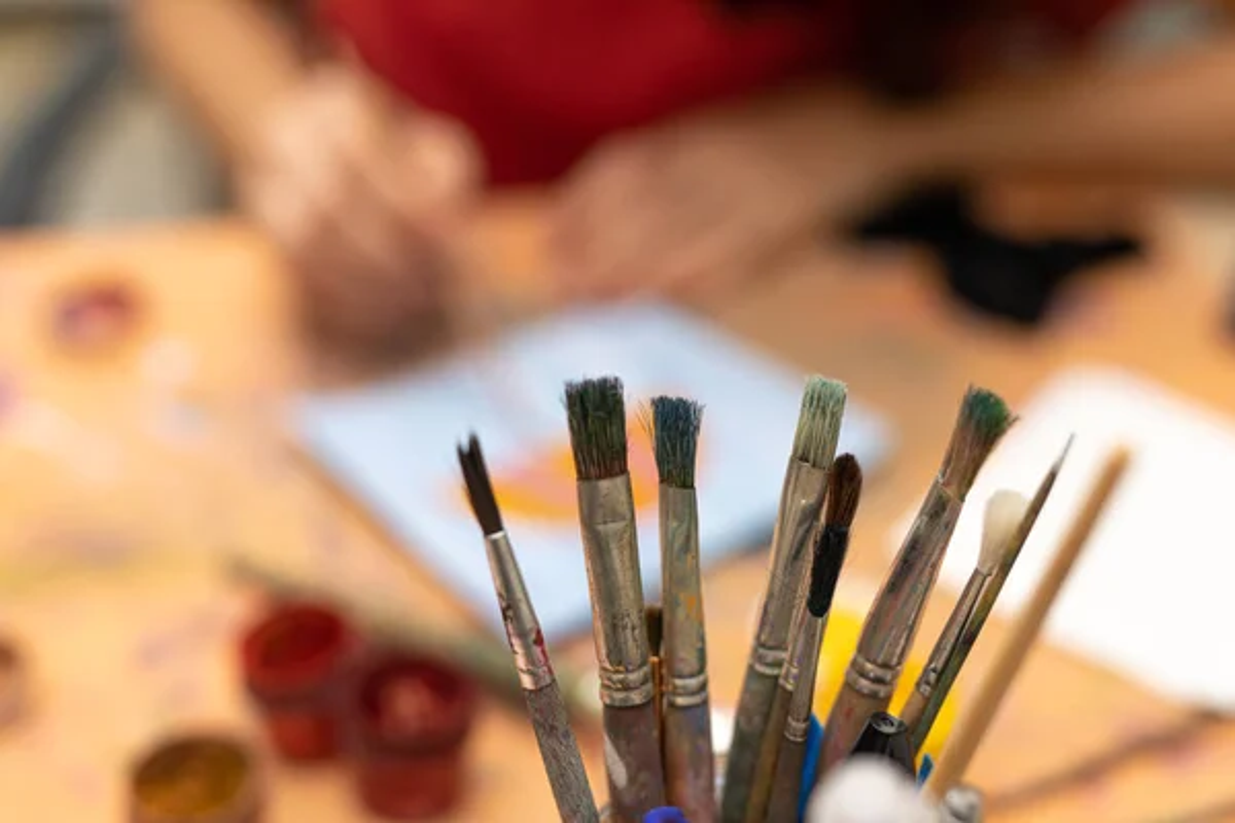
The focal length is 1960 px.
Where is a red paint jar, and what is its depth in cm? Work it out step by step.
Pixel: (301, 677)
Edge pixels: (295, 603), (305, 760)
Apparent size = √((305 - 295)² + (760 - 603)²) = 157 px
Physical size ≈ 4.9 cm
Depth = focal length × physical size / apparent size = 1960 × 4.9 / 157 = 61.2 cm
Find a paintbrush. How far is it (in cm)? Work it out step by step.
Pixel: (910, 577)
Edge pixels: (820, 770), (993, 396)
Apparent size = √((993 - 820)² + (770 - 396)²) = 412 px
Physical size ≈ 9.6 cm
Depth = focal length × physical size / apparent size = 1960 × 9.6 / 412 = 45.7 cm
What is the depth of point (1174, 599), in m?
0.689
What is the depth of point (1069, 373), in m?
0.833
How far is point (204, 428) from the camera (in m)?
0.779
